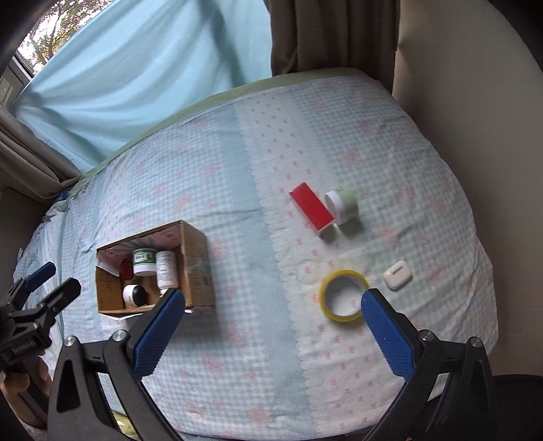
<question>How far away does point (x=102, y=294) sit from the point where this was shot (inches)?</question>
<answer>15.0 in</answer>
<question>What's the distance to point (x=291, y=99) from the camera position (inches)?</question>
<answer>20.7 in</answer>
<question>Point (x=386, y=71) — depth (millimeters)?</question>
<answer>538 mm</answer>
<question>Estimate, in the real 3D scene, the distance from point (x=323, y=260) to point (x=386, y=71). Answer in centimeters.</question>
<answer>77.2 cm</answer>
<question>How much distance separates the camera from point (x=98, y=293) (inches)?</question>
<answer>14.7 in</answer>
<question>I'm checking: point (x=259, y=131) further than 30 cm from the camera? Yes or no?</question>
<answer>yes</answer>
